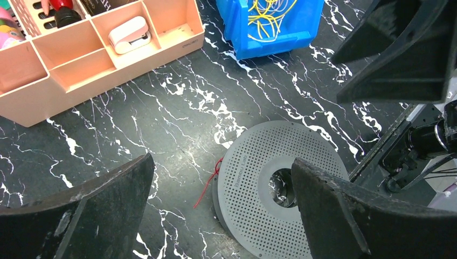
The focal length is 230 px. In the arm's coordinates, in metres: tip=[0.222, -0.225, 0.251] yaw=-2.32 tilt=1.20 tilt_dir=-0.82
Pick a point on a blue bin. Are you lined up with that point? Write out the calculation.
Blue bin: at (237, 27)
Where the gripper would land if lowered straight down: (196, 188)
Gap right in the image ≈ 0.054 m
Gap up in the image ≈ 0.254 m
Image right, in the arm's axes = (cos(yaw), sin(yaw)) = (cos(-2.32), sin(-2.32)) = (-0.681, -0.732)
Image up, in the arm's axes = (-sin(yaw), cos(yaw)) = (0.732, -0.681)
Move = gap right × image right + gap up × image up = 0.054 × (-0.681, -0.732) + 0.254 × (0.732, -0.681) = (0.149, -0.213) m
Target = tip + move = (0.222, -0.225) + (0.149, -0.213) = (0.371, -0.438) m
Distance to move = √(0.149² + (-0.213)²) = 0.260 m
Lined up (within 0.02 m)? 0.260 ≥ 0.02, so no
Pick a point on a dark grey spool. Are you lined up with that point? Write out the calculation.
Dark grey spool: at (253, 195)
Where the gripper would land if lowered straight down: (196, 188)
Gap right in the image ≈ 0.074 m
Gap up in the image ≈ -0.013 m
Image right, in the arm's axes = (cos(yaw), sin(yaw)) = (cos(-2.32), sin(-2.32)) = (-0.681, -0.732)
Image up, in the arm's axes = (-sin(yaw), cos(yaw)) = (0.732, -0.681)
Move = gap right × image right + gap up × image up = 0.074 × (-0.681, -0.732) + (-0.013) × (0.732, -0.681) = (-0.060, -0.045) m
Target = tip + move = (0.222, -0.225) + (-0.060, -0.045) = (0.162, -0.270) m
Distance to move = √((-0.060)² + (-0.045)²) = 0.075 m
Lined up (within 0.02 m)? 0.075 ≥ 0.02, so no
